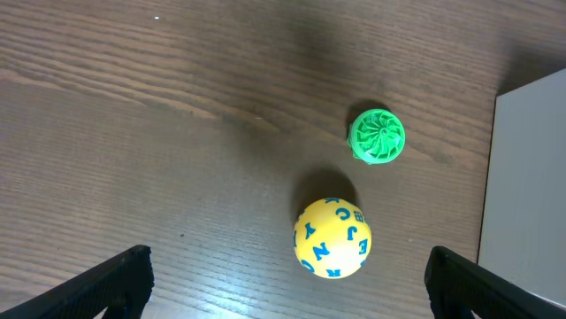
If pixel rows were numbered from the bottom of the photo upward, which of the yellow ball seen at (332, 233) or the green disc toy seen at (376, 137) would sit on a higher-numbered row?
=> the green disc toy
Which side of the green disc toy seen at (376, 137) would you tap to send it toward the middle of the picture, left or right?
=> right
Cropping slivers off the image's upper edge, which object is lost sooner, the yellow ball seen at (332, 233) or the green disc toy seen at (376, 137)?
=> the green disc toy
